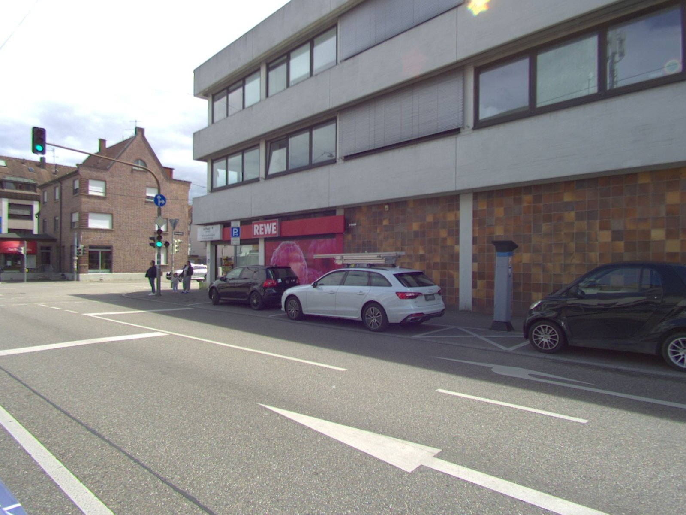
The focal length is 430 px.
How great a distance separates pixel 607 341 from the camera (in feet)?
23.0

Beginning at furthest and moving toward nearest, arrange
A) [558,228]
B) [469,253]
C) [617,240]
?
1. [469,253]
2. [558,228]
3. [617,240]

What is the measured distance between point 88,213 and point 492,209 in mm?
36794

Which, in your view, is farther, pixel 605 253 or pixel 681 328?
pixel 605 253

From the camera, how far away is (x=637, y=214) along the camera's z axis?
998 cm

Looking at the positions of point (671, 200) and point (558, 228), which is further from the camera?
point (558, 228)

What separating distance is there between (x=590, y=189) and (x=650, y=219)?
137 cm

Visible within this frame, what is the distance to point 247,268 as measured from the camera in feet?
48.4

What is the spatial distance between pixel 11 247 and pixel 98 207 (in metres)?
8.89

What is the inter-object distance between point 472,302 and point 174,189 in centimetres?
3835

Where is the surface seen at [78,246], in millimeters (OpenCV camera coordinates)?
(-23096, -964, 35994)

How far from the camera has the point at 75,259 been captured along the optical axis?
36.3m

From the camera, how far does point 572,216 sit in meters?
10.9

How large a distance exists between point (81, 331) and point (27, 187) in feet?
192

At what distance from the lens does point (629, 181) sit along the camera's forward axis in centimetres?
1007

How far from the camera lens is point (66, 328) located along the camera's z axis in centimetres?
947

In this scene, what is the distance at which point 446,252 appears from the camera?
13.3 m

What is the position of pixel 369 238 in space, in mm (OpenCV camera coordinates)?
(951, -663, 15385)

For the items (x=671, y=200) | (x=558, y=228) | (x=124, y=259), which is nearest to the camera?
(x=671, y=200)

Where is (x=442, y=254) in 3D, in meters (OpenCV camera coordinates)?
(3.04, -0.10, 13.42)

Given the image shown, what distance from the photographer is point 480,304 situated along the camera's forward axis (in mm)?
12500

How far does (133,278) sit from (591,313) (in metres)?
41.0

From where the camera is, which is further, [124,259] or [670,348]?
[124,259]
